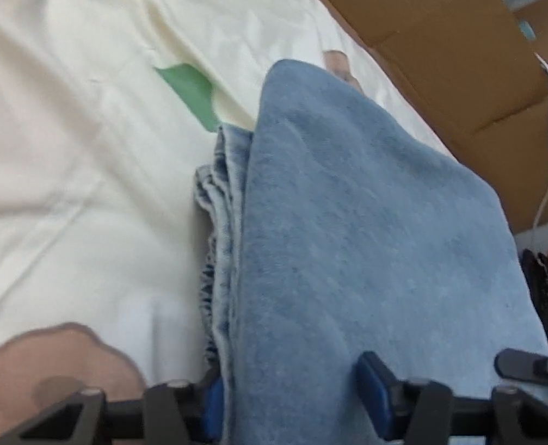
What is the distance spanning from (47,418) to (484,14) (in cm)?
61.3

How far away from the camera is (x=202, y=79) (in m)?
0.237

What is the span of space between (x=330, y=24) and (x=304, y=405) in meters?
0.397

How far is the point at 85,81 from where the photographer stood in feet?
0.580

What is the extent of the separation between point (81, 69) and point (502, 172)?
62.9cm

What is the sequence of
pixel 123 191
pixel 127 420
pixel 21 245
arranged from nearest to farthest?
pixel 127 420 < pixel 21 245 < pixel 123 191

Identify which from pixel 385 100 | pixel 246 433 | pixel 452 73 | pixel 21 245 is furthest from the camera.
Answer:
pixel 452 73

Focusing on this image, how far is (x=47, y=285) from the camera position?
13.8 centimetres

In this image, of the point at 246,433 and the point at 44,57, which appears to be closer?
the point at 246,433

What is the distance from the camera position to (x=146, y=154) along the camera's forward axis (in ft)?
0.624

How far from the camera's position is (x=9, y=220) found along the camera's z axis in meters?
0.134

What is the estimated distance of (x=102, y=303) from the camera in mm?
151

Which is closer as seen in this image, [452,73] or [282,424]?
[282,424]

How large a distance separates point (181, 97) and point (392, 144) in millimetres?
119

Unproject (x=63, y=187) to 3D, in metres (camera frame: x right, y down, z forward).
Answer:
(-0.089, -0.017, 0.155)

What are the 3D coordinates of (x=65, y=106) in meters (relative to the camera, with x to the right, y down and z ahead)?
(-0.094, -0.054, 0.159)

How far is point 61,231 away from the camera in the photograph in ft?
0.491

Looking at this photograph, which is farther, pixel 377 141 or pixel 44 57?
pixel 377 141

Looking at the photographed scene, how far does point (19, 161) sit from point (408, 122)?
44.1cm

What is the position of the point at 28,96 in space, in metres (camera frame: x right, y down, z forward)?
(-0.106, -0.058, 0.145)

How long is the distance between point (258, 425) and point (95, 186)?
12.1 cm

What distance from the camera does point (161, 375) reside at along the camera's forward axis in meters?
0.156

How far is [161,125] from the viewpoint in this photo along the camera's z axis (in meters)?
0.203
